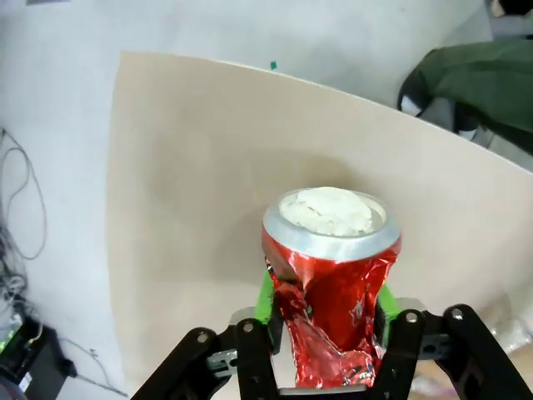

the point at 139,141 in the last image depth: 14.0 cm
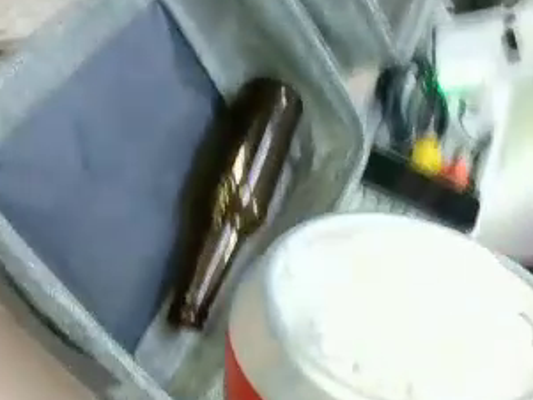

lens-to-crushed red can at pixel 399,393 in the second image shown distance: 8.5 cm
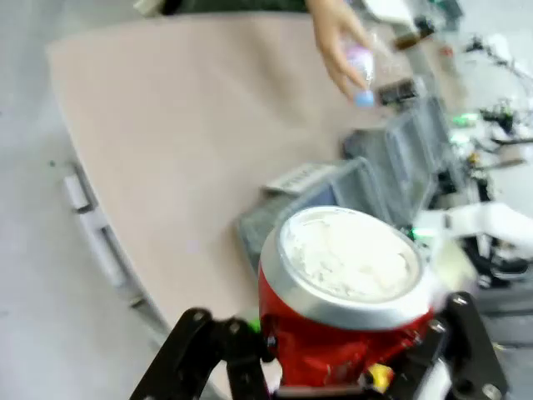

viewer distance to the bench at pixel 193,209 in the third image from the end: 15.4 cm
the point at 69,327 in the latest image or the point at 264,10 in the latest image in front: The point at 264,10 in the latest image
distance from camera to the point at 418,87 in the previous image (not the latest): 100.9 cm
